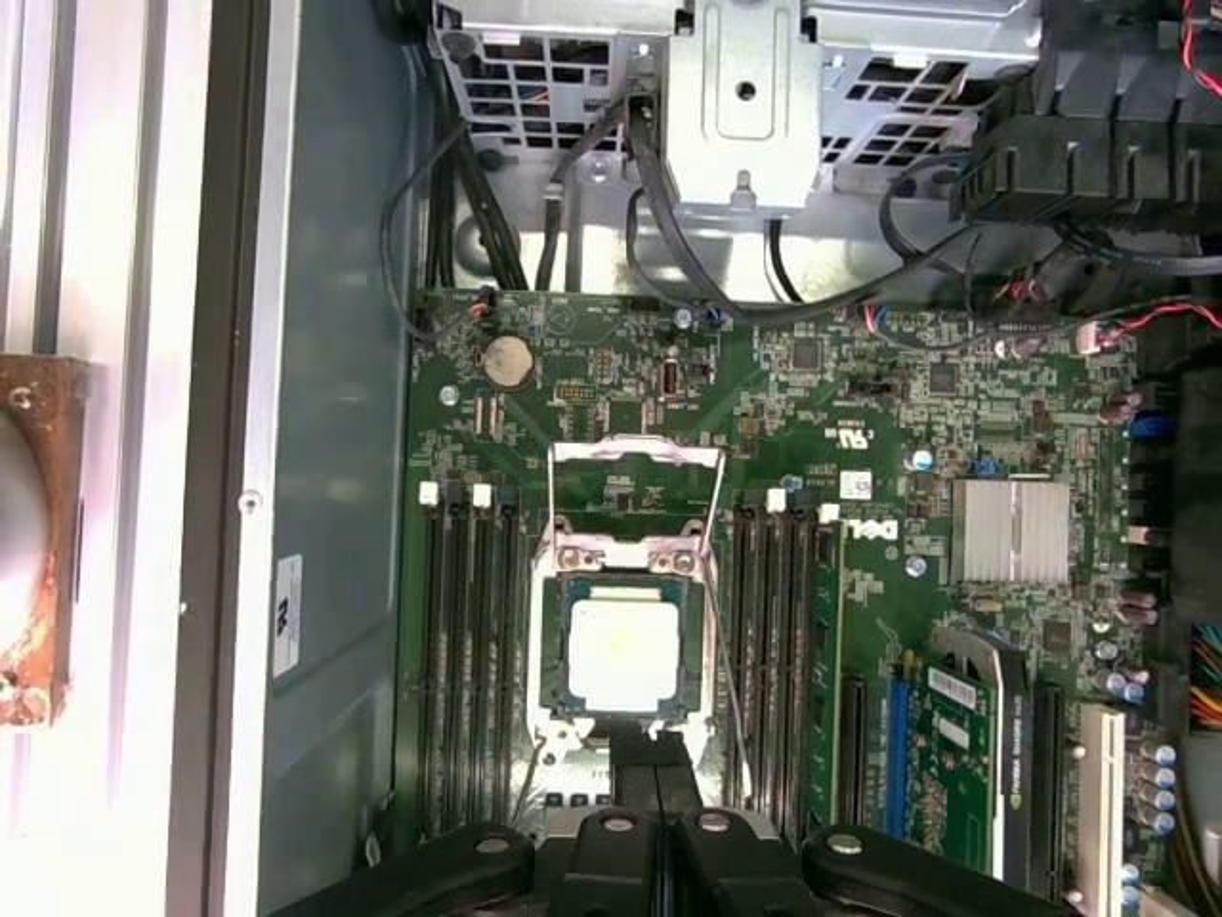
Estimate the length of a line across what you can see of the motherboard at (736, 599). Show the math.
True size: about 30.4 cm
Edge pixels: (401, 589), (1143, 613)
Size in pixels = sqrt((1143 - 401)^2 + (613 - 589)^2) = 742 px
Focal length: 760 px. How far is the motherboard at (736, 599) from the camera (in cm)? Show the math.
Distance from the camera = focal length * true size / size in pixels = 760 * 30.4 / 742 = 31.1 cm
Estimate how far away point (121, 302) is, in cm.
32.6
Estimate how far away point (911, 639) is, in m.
0.312
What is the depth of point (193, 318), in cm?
15.8
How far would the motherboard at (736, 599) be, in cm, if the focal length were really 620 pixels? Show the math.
Distance from the camera = focal length * true size / size in pixels = 620 * 30.4 / 742 = 25.4 cm
